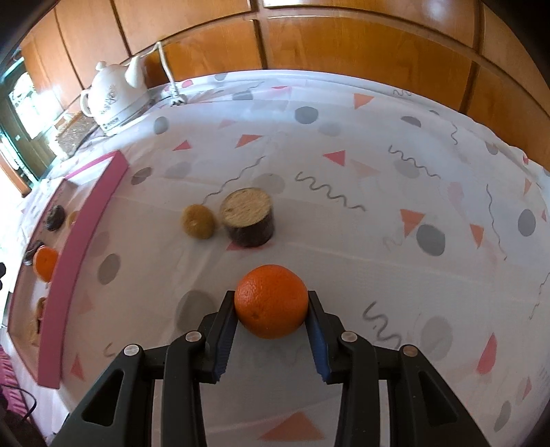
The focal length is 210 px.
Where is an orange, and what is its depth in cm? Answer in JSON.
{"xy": [272, 301], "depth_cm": 9.4}
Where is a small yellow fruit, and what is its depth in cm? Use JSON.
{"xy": [197, 219], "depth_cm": 14.1}
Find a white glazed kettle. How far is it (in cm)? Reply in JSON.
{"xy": [117, 97], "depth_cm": 28.0}
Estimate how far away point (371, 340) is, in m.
0.10
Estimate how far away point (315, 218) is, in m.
0.15
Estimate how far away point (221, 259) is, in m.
0.14
